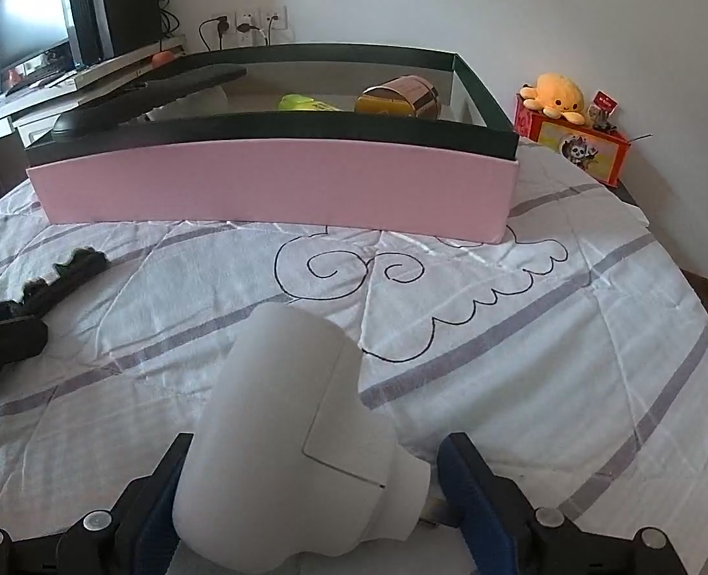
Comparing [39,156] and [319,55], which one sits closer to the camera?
[39,156]

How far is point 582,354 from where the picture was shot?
13.8 centimetres

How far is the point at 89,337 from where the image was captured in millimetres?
139

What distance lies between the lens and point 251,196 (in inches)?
7.52

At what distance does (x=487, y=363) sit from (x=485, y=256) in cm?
6.5

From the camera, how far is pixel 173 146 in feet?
0.572

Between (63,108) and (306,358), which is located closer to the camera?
(306,358)

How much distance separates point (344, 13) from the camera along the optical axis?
1012 mm

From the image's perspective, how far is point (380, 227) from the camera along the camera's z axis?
19.5 centimetres

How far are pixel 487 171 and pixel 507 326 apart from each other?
70 mm

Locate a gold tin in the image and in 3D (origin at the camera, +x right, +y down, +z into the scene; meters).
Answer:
(401,96), at (0.033, -0.126, 0.241)

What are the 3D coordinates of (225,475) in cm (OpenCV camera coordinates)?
(-2.4, 3.5, 6.7)

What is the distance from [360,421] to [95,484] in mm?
88

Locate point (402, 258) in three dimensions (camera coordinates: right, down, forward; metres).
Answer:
(0.022, -0.013, 0.179)

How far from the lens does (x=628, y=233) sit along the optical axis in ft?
0.685

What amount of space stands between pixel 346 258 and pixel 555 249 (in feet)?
0.357

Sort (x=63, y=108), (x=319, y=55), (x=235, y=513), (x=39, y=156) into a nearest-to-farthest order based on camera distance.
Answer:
(x=235, y=513), (x=39, y=156), (x=319, y=55), (x=63, y=108)

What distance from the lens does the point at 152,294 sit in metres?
0.158
